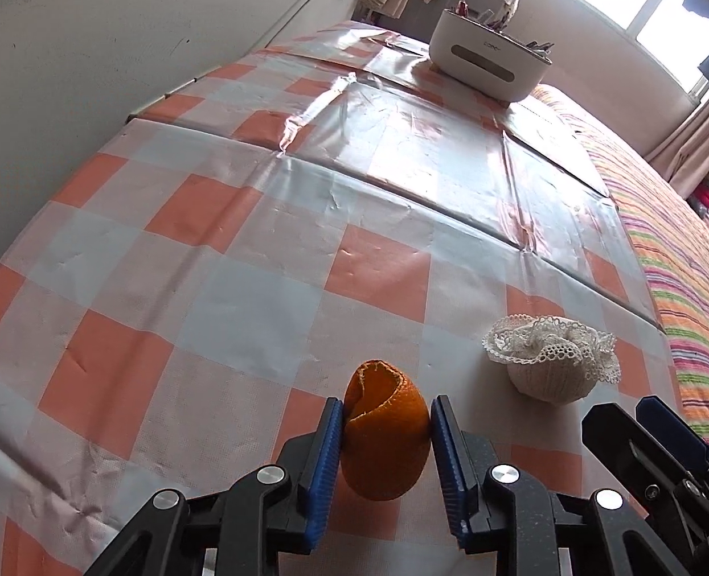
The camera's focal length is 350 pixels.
Looking through the camera, the checked tablecloth at 247,315 is about 0.161 m away.
The straight-line distance between the checked tablecloth at 247,315 and the orange peel at 384,440 is 0.090 m.
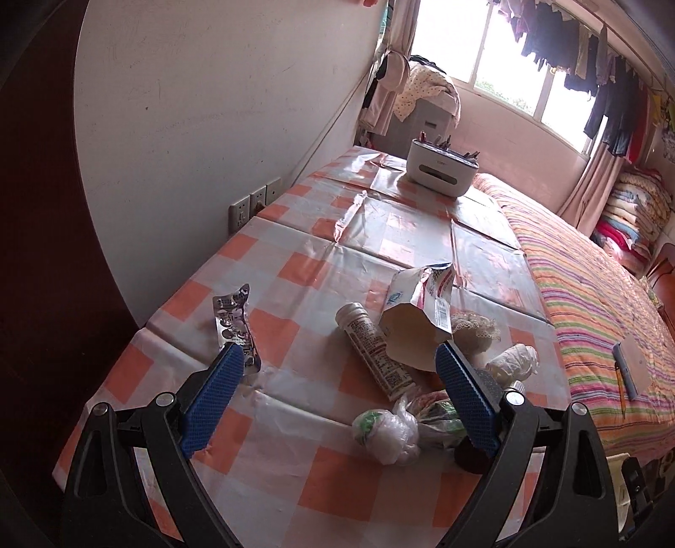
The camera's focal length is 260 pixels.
Looking through the camera, the knotted plastic bag at 388,434 is about 0.155 m away.
The straight-line distance between the torn paper carton at 417,316 and pixel 368,483 is 0.153 m.
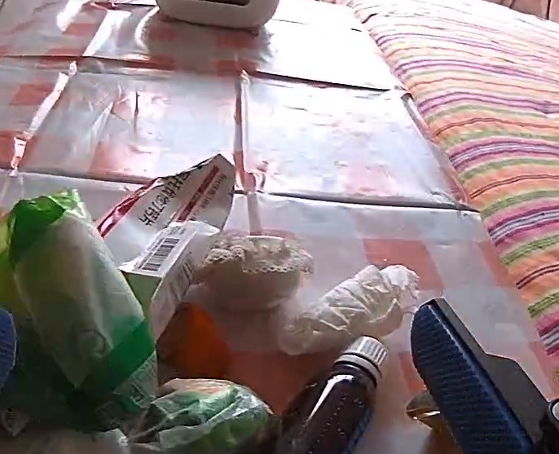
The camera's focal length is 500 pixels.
Looking through the camera, the torn printed carton at 169,233 is about 0.281 m away.
The straight-line distance between the green plastic bag at 79,315 and the dark brown bottle at 315,433 is 0.118 m.
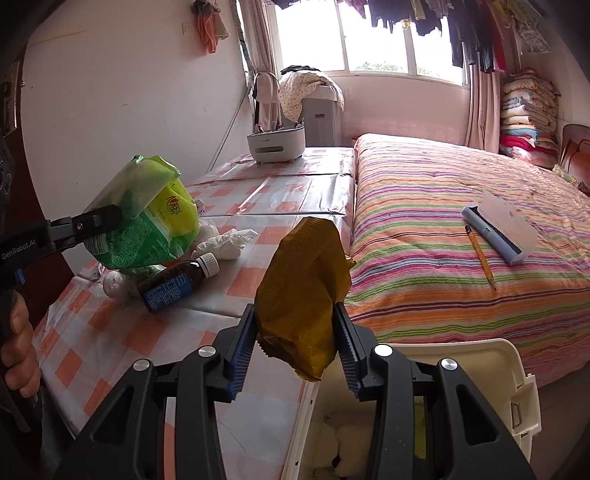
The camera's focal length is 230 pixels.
Looking through the camera, the crumpled tissue at 225,242 is about 0.300 m away.
The straight-line distance between pixel 347,60 and the crumpled yellow bag at 304,292 is 2.811 m.
